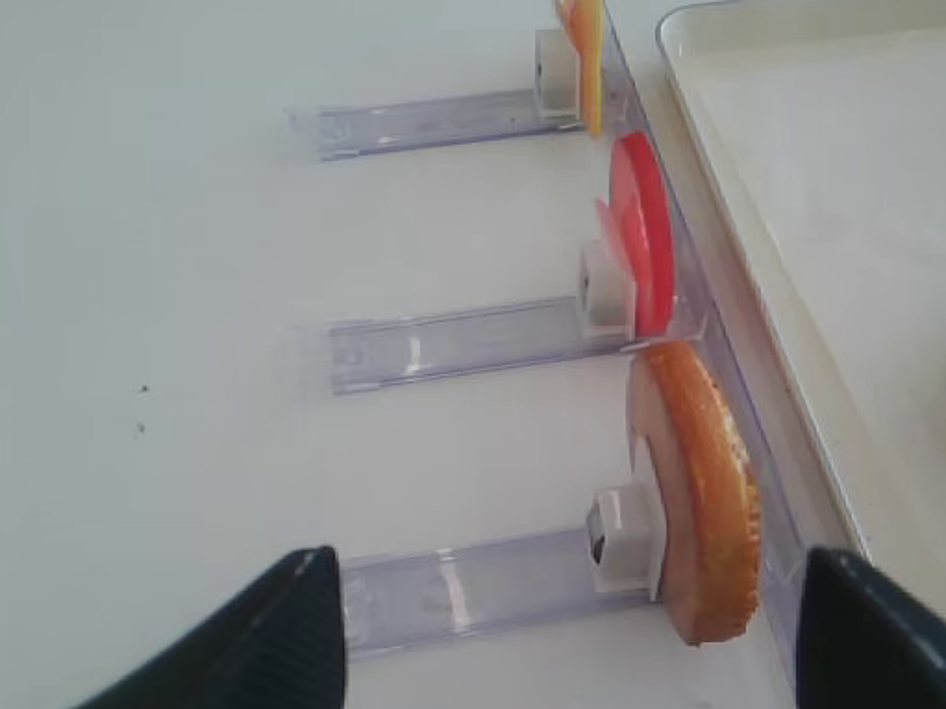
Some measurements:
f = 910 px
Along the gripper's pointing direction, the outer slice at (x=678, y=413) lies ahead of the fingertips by 0.14 m.
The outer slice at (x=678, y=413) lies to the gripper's right.
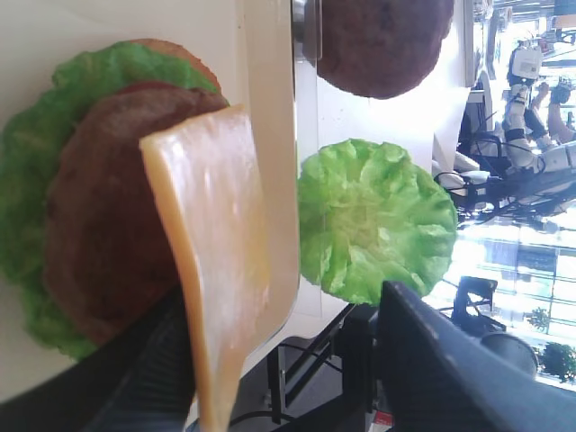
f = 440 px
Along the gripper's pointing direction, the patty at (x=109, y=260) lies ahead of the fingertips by 0.01 m.
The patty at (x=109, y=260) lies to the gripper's left.
